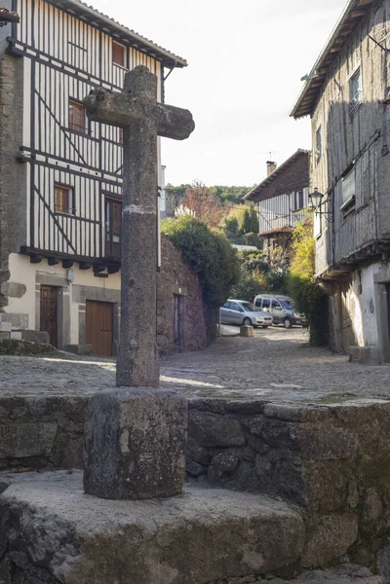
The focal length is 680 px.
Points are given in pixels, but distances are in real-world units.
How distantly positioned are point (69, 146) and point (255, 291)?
1872 centimetres

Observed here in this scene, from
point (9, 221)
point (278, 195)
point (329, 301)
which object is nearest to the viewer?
point (9, 221)

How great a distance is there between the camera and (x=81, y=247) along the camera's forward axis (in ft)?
57.4

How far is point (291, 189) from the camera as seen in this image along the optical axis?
36.8m

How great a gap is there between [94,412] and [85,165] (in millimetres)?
15047

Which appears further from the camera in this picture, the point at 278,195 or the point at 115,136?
the point at 278,195

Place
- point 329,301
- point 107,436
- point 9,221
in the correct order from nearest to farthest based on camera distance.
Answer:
point 107,436
point 9,221
point 329,301

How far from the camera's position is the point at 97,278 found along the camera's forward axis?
18469mm

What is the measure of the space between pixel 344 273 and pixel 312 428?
14443mm

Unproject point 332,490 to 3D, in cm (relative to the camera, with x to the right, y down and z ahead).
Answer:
(74, 107, 366)

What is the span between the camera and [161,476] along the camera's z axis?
3.44m

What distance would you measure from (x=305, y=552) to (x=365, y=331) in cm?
1286

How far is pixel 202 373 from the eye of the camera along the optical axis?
11086mm

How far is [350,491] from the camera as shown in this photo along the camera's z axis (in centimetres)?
374

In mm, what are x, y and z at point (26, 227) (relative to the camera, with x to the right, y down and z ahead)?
(-3976, -1533, 16078)

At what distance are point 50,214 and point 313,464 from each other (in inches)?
550

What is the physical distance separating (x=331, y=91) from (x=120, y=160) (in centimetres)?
599

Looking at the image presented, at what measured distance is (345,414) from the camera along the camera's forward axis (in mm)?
3795

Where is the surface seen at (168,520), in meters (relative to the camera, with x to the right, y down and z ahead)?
(-0.12, 1.02, 3.03)

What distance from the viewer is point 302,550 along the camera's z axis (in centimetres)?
345

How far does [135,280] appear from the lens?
3.75m

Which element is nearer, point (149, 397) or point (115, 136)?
point (149, 397)

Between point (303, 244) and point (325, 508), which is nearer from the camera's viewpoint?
point (325, 508)
